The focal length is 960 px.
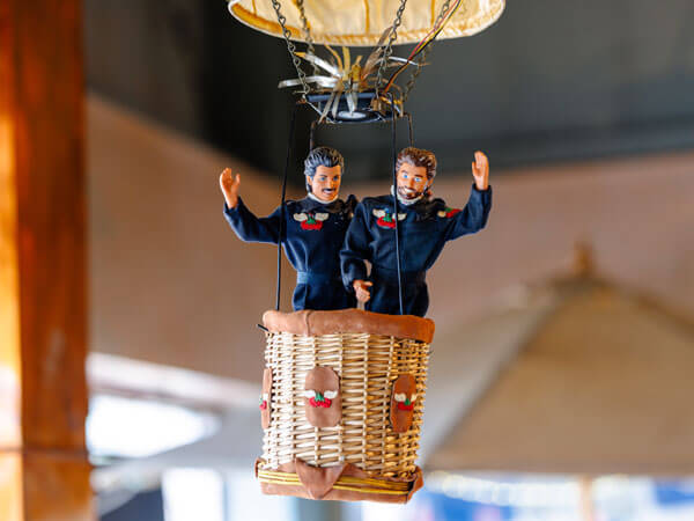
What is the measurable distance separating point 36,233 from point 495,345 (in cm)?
122

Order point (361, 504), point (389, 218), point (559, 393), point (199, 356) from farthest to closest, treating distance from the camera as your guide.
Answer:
point (361, 504) > point (199, 356) > point (559, 393) > point (389, 218)

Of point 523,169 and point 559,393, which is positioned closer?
point 559,393

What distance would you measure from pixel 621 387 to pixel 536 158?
2534mm

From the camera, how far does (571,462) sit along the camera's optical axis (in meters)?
2.17

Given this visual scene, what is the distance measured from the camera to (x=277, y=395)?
0.87m

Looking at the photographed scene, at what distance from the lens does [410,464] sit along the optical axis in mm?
864

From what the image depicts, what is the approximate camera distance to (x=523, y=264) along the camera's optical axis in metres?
4.65

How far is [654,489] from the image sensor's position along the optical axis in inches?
194

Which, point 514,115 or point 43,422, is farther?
point 514,115

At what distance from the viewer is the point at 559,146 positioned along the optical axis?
4.66 meters

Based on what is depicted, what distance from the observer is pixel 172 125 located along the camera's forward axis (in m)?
4.19

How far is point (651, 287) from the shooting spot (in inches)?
176

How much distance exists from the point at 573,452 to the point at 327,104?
155cm

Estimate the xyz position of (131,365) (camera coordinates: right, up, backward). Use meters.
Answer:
(-0.81, -0.40, -3.62)

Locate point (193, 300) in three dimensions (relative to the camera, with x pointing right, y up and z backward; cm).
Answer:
(-64, -17, -402)

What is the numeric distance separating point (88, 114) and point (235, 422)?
1.36 metres

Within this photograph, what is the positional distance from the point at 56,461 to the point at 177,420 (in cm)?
198

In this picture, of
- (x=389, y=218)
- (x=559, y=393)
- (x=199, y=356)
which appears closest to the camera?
(x=389, y=218)

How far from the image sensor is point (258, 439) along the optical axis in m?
2.55

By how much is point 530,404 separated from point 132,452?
87.5 inches

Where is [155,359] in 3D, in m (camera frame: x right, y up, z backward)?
(-0.74, -0.38, -3.68)

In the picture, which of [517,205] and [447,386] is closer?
[447,386]
